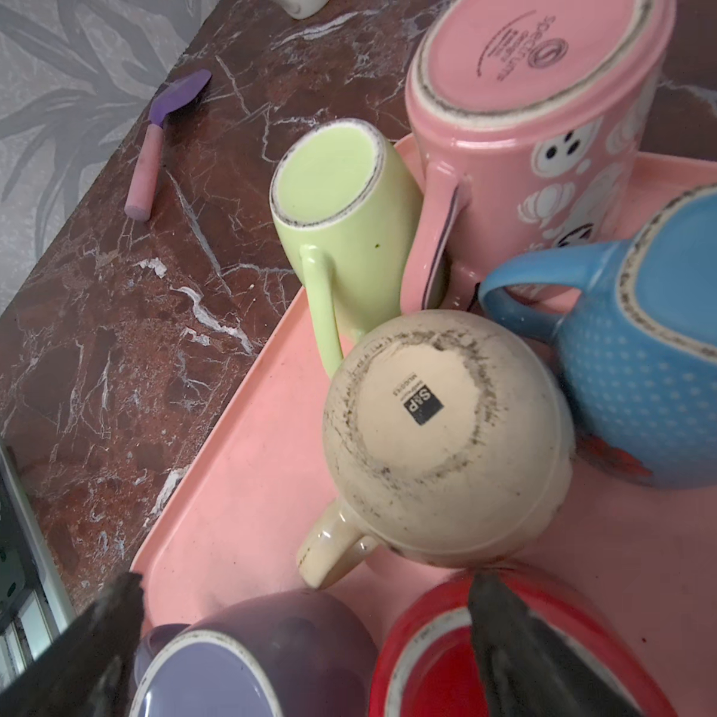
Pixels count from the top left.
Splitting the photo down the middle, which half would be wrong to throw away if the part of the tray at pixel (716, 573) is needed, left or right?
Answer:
Right
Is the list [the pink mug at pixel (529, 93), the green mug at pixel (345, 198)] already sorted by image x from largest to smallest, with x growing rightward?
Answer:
Yes
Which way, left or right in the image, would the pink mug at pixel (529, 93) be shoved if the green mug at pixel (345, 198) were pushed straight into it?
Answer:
Right
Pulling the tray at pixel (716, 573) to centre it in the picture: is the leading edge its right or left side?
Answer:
Left
